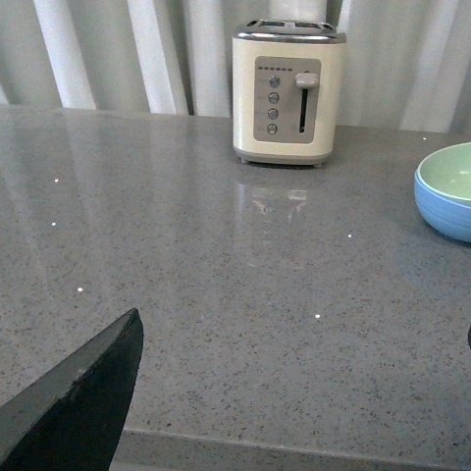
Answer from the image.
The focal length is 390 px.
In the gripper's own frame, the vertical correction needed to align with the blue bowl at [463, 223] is 112 mm down.
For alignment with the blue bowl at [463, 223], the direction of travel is right.
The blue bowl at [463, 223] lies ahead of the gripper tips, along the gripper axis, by 272 mm.
